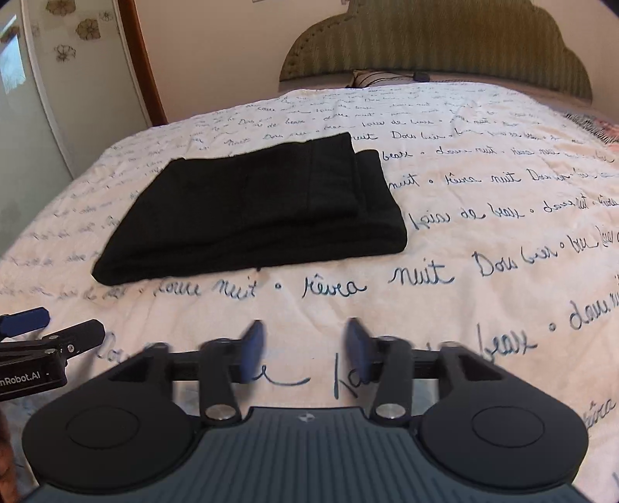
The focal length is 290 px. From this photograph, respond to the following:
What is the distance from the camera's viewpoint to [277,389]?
5.86 inches

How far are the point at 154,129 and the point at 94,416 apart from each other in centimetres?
93.2

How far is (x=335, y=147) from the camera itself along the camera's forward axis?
0.966 ft

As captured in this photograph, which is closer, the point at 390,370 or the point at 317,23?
the point at 390,370

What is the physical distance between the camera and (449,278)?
0.602 ft

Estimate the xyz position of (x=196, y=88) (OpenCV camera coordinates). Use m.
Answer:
(-0.645, -0.979, 1.291)

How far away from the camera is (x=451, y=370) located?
0.241 feet

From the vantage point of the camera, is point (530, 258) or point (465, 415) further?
point (530, 258)

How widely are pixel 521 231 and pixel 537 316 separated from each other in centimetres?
9.7

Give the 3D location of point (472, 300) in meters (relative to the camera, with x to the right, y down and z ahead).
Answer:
(0.103, 0.023, 0.165)

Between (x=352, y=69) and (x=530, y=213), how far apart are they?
53.42 inches

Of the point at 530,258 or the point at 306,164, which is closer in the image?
the point at 530,258

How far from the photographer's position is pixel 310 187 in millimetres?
243

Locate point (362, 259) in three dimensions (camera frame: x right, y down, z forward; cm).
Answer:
(3.7, -0.3, 21.4)

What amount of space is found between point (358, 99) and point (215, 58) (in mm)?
1158

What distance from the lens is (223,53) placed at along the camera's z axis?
1.180 m

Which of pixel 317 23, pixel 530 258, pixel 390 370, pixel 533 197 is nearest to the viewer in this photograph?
pixel 390 370

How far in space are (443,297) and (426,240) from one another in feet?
0.193

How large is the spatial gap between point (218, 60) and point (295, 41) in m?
0.424

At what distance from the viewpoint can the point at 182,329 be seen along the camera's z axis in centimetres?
19.0

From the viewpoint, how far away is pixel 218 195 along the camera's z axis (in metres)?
0.266

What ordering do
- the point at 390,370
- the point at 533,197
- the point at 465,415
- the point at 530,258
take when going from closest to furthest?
1. the point at 465,415
2. the point at 390,370
3. the point at 530,258
4. the point at 533,197

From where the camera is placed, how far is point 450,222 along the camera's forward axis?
0.226 metres
